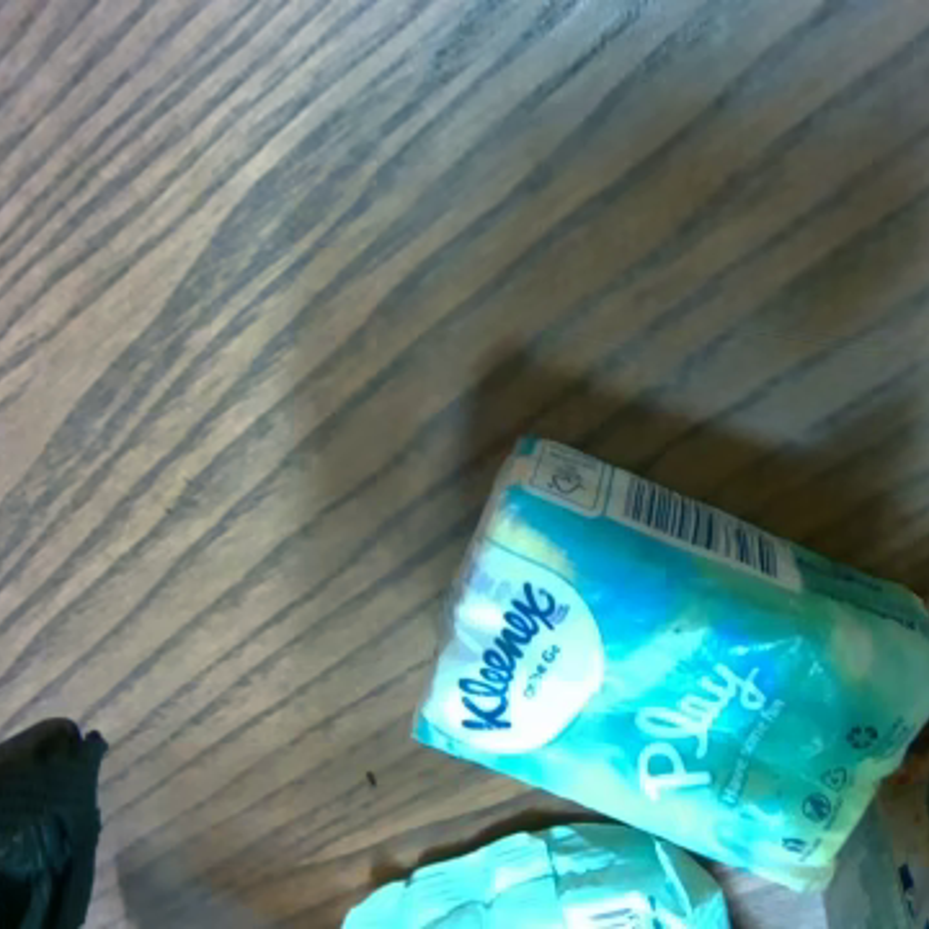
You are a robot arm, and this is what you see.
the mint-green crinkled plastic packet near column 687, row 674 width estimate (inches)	3
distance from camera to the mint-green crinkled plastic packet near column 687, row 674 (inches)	5
